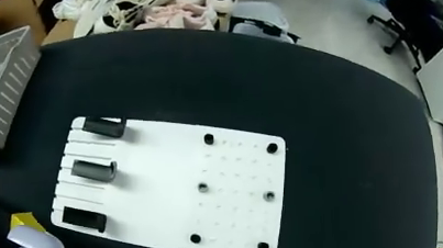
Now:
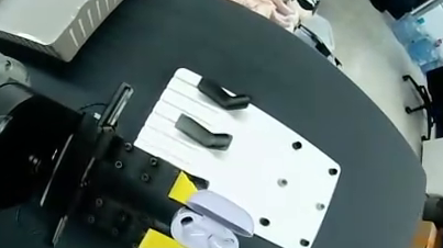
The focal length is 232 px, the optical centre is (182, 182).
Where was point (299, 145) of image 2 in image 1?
[211, 137]
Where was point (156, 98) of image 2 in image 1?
[61, 154]
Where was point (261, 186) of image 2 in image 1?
[177, 200]
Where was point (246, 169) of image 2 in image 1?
[156, 188]
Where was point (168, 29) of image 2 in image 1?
[64, 87]
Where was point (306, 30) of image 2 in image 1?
[248, 20]
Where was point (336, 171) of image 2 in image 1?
[278, 146]
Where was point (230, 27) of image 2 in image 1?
[115, 58]
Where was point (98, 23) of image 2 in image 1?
[14, 107]
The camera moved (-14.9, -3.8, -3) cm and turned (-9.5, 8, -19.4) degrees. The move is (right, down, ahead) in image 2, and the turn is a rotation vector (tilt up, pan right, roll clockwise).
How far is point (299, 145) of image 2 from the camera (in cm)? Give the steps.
Same point in image 1: (211, 137)
Lens distortion: too large to triangulate
Estimated depth ≈ 30.3 cm
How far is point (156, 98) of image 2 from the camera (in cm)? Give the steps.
Same point in image 1: (61, 154)
Lens distortion: too large to triangulate
Estimated depth ≈ 30.1 cm
